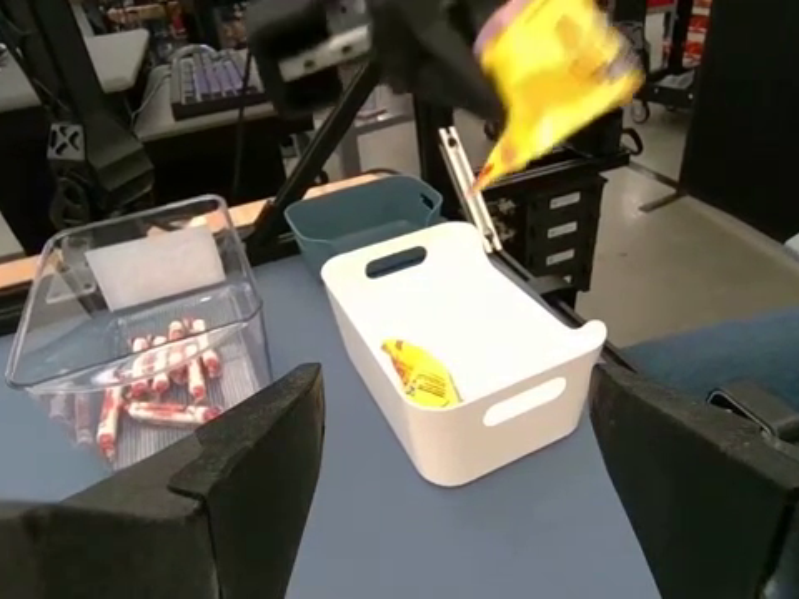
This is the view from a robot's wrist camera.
Q1. How far is the white plastic bin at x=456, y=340 from my fingertips?
A1. approx. 35.1 cm

